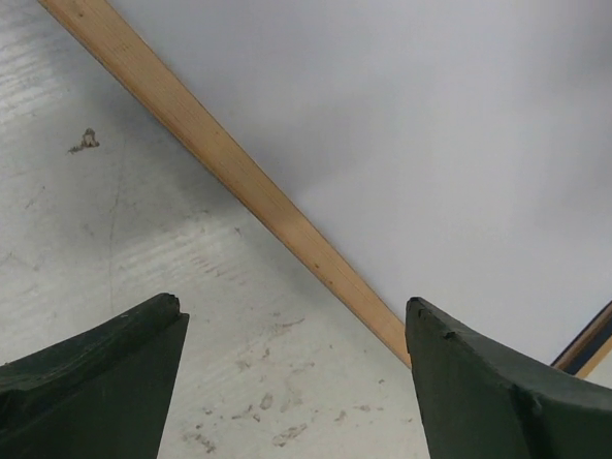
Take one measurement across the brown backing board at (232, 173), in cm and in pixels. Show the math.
Real size ~ 1.4 cm
Edges: (223, 183), (249, 157)
Size in the image = sqrt((249 - 223)**2 + (183 - 157)**2) = 37 px
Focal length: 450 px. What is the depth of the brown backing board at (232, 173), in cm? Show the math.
Distance from the camera = focal length * real size / size in the image = 450 * 1.4 / 37 = 17.0 cm
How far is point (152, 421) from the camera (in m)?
0.119
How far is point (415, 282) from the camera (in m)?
0.260
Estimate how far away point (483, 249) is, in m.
0.272
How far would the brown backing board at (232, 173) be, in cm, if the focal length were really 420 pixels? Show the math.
Distance from the camera = focal length * real size / size in the image = 420 * 1.4 / 37 = 15.9 cm
